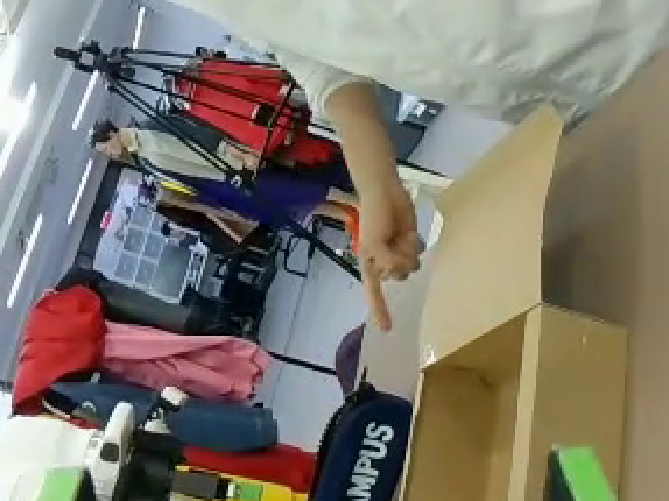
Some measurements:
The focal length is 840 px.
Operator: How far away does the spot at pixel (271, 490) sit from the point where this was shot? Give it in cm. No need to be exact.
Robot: About 213 cm
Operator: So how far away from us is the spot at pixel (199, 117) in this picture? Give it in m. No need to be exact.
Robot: About 4.34 m
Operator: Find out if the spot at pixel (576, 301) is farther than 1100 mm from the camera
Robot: No
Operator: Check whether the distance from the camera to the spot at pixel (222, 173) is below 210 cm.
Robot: No
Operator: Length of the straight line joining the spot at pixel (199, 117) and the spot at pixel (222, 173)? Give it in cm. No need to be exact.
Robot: About 33 cm
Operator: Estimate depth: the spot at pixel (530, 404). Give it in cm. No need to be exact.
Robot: About 60 cm
